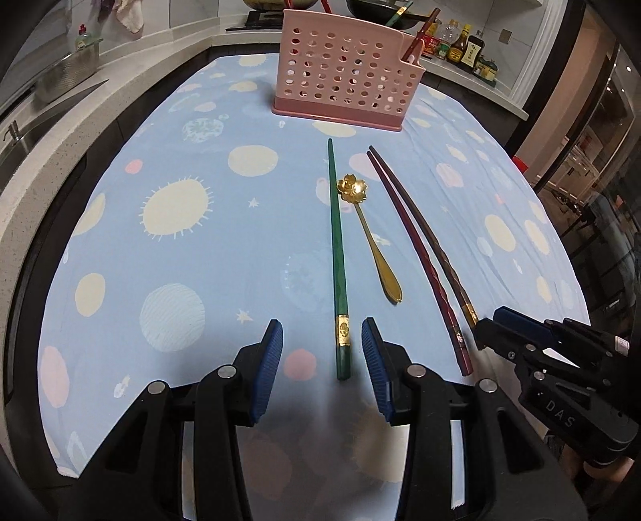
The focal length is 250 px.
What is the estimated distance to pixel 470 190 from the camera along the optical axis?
26.2 cm

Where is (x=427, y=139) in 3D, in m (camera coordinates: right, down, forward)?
(0.158, -0.179, 0.311)

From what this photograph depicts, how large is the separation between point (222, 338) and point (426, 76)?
3.162 ft

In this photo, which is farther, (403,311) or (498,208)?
(498,208)

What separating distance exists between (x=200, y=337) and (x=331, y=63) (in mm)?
300

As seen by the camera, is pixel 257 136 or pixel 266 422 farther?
pixel 257 136

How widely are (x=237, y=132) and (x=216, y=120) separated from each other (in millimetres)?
43

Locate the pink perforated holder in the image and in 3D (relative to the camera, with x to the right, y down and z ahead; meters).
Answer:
(345, 68), at (0.028, -0.224, 0.225)

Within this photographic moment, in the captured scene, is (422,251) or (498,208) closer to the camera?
(422,251)

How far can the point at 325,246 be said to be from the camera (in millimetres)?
179

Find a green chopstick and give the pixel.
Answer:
[339, 257]

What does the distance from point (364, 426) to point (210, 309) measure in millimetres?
117

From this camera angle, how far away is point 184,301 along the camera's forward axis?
14.0cm

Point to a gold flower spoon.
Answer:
[371, 237]

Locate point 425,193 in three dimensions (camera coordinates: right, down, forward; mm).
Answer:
(110, -70, 236)

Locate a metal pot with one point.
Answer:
(68, 72)

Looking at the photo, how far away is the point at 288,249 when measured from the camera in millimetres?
173

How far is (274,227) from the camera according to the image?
18.1 centimetres

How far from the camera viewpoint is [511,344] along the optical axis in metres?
0.12

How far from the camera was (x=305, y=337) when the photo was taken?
143mm

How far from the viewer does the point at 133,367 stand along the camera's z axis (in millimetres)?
109
